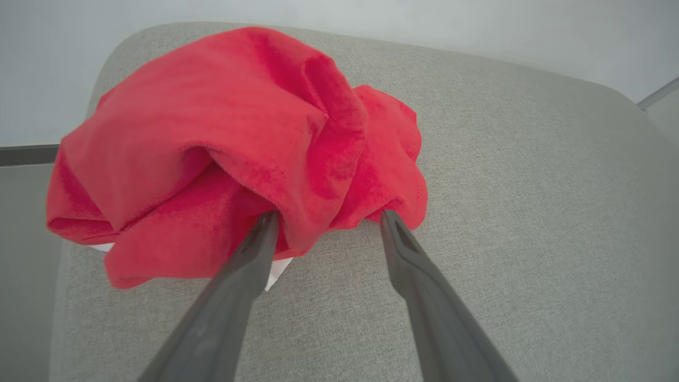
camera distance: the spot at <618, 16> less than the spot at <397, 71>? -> Nope
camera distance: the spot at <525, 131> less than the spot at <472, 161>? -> Nope
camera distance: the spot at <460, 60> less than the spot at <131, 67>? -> Nope
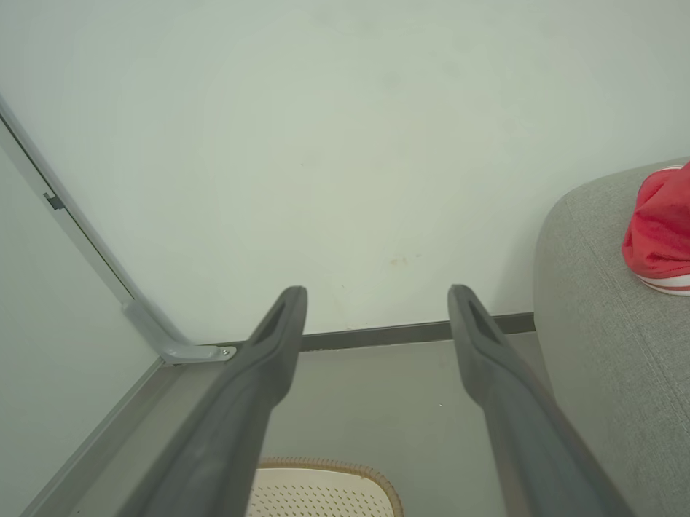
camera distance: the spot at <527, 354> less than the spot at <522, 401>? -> Nope
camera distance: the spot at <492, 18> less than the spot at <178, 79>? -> Yep
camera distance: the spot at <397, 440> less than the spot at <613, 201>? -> Nope
